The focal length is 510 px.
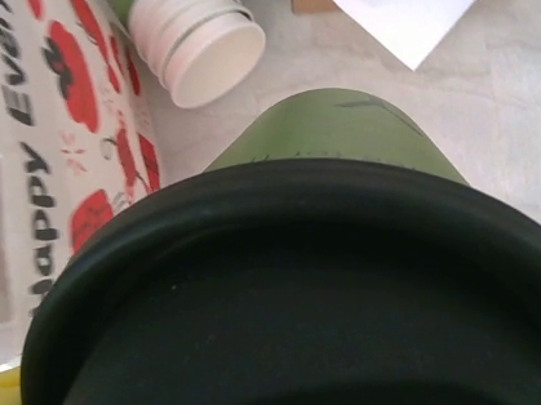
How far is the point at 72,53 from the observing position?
0.886ft

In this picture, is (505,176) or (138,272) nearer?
(138,272)

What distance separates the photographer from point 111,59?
34.8cm

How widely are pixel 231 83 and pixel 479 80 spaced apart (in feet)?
0.70

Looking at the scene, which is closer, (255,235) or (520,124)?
(255,235)

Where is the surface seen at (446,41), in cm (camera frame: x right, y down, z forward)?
(15.2, -13.9, 42.4)

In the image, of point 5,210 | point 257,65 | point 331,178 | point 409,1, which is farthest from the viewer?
point 257,65

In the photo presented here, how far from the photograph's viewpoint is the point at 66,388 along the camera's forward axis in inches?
2.93

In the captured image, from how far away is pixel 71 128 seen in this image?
0.811 feet

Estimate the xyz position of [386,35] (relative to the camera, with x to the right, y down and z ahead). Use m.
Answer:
(0.088, -0.126, 0.373)

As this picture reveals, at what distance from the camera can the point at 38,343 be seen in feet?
0.22

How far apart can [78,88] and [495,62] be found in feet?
1.10

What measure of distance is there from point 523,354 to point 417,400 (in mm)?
16

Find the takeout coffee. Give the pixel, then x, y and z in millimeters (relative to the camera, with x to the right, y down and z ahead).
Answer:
(328, 306), at (6, 11, 51)

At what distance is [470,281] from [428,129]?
0.39m

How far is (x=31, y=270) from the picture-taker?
19.4 cm

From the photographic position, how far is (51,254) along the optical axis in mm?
208

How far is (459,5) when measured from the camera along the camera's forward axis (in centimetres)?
36.3
